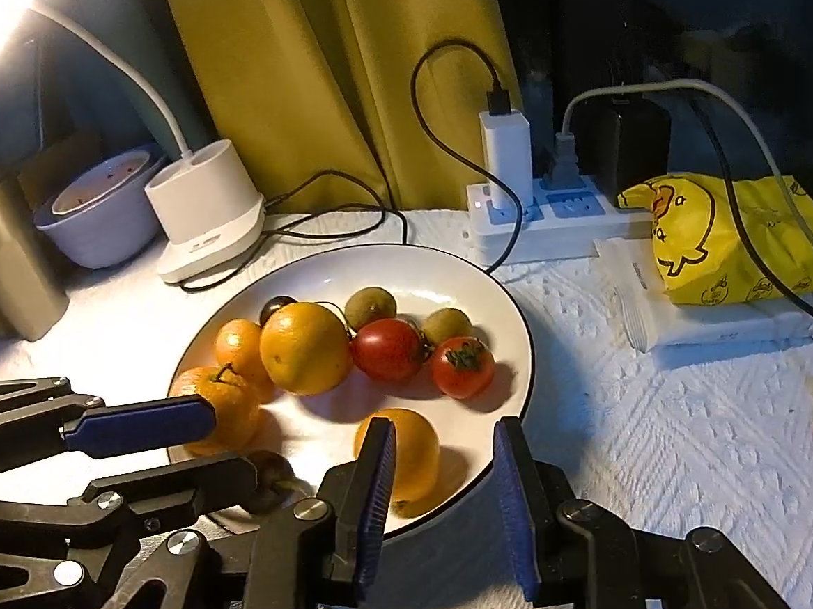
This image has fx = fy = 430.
> Any idea how wide the red tomato located at 462,368 is? Measure in mm.
~27 millimetres.
> Compute the norm of the vector from the power strip located at 563,220 to the white plate located at 311,431. Measure in mm.
~190 millimetres.
> how far is it the red tomato located at 462,368 to the yellow bag located at 702,259
Measure in mm.
~127 millimetres.
> If I'm looking through this camera, how far away is the red tomato located at 462,368? Measure in mm.
~176 millimetres.
